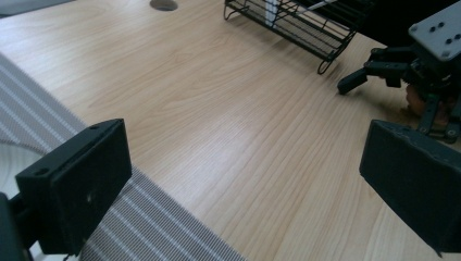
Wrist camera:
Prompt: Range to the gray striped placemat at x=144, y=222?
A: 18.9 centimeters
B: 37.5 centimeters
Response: A

